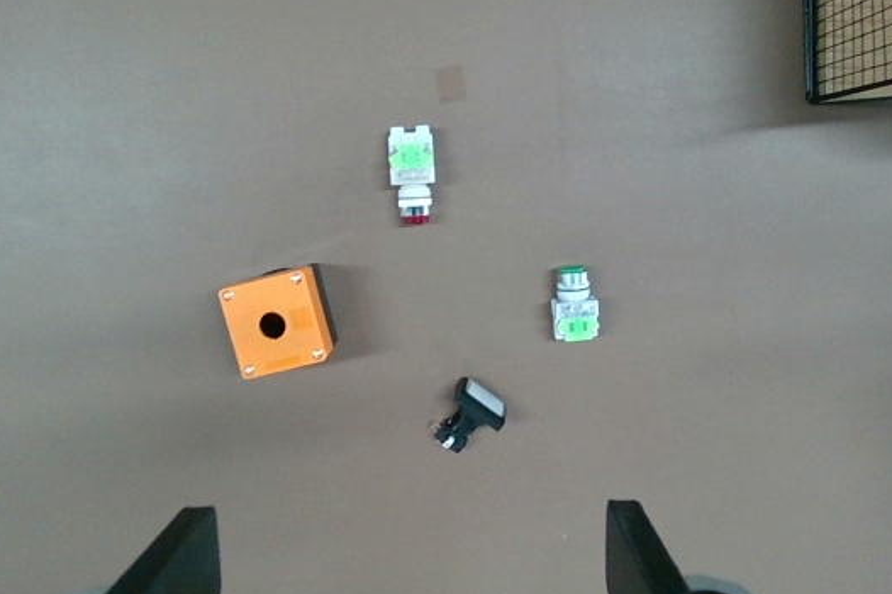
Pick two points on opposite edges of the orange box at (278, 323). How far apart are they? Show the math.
Real span ≈ 7.9 cm
Edges: (266, 275), (290, 368)
Apparent span = √((290 − 266)² + (368 − 275)²) = 96 px
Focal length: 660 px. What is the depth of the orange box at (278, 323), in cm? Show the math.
Distance = focal length × real span ÷ apparent span = 660 × 7.9 ÷ 96 = 54.3 cm
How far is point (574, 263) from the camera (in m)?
0.59
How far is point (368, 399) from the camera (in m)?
0.60
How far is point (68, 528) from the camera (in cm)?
61.3
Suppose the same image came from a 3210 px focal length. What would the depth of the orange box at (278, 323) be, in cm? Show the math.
Distance = focal length × real span ÷ apparent span = 3210 × 7.9 ÷ 96 = 264.2 cm
